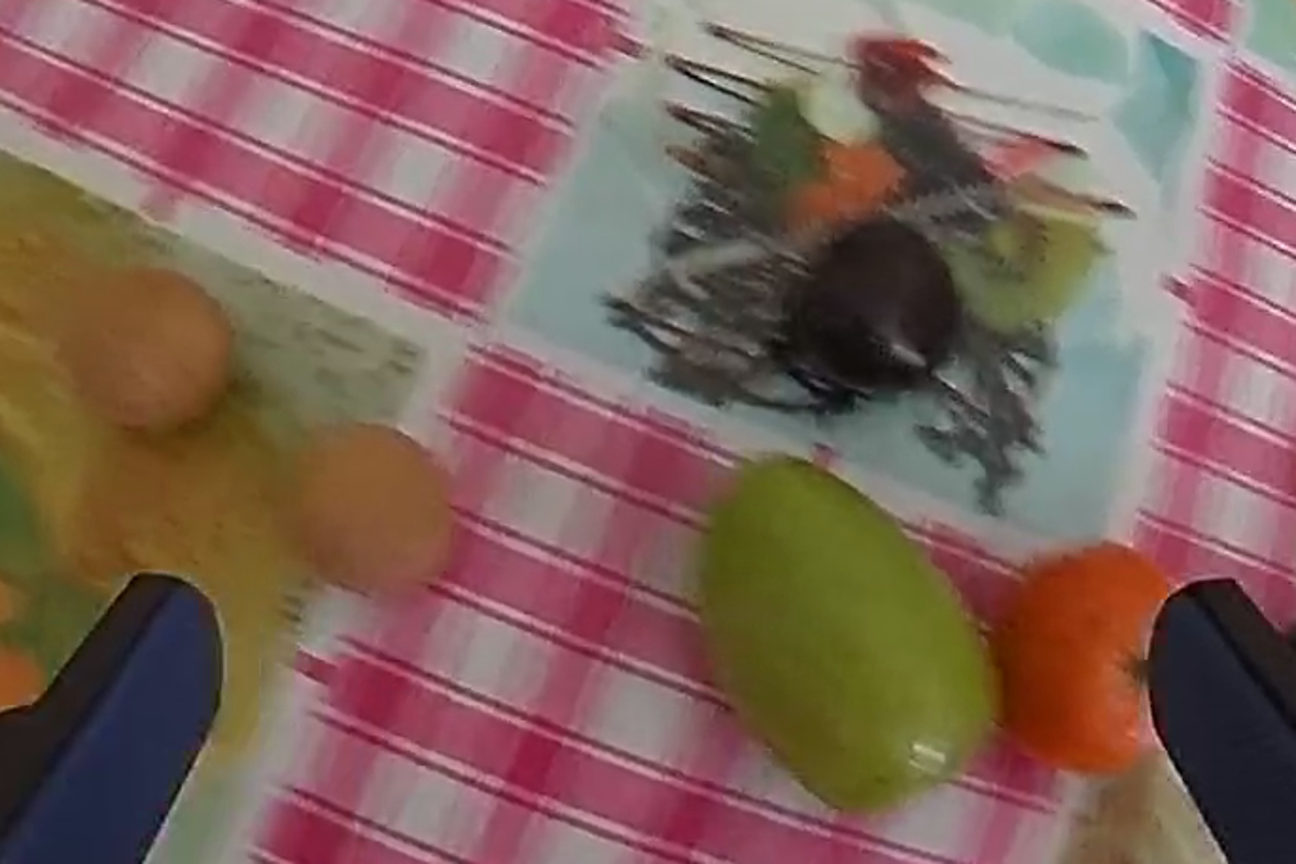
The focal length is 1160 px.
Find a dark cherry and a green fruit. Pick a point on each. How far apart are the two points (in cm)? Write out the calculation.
Dark cherry: at (876, 318), depth ~ 18.5 cm
Green fruit: at (846, 651), depth ~ 15.4 cm
Offset across the image ~ 4.6 cm
Depth offset = 18.5 - 15.4 = 3.1 cm
Straight-line distance = sqrt(offset across the image**2 + depth offset**2) = sqrt(4.6**2 + 3.1**2) = 5.5 cm
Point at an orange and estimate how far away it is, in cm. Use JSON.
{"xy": [1077, 624], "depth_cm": 16.4}
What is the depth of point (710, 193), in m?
0.210
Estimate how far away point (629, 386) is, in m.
0.195
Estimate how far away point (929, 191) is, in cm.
21.8
